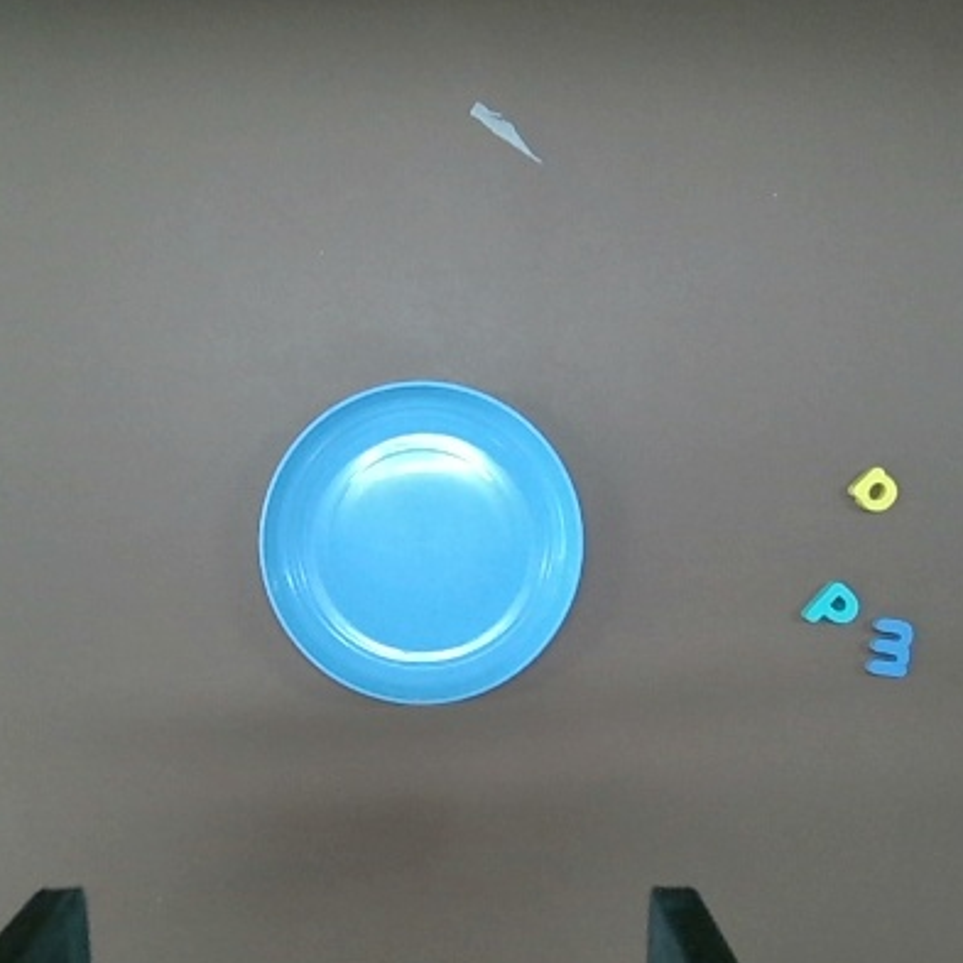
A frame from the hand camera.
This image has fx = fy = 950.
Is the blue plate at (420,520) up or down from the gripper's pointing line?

Up.

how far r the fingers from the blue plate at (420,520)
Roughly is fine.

~44 cm.

